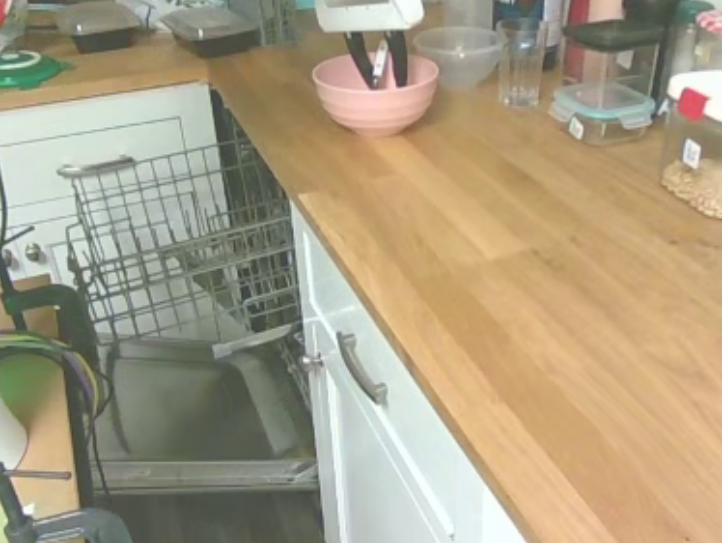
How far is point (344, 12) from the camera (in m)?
1.13
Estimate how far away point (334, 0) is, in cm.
113.6
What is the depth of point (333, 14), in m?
1.15
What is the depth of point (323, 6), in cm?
115.6
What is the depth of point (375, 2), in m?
1.08
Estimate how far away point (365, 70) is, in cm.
118.5
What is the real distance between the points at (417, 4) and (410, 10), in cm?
1.9
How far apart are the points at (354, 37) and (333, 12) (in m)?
0.05
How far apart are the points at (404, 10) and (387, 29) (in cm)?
6.2
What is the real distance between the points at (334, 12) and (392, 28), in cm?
11.3
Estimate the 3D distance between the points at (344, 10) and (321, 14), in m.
0.06
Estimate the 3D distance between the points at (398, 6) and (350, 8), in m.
0.11
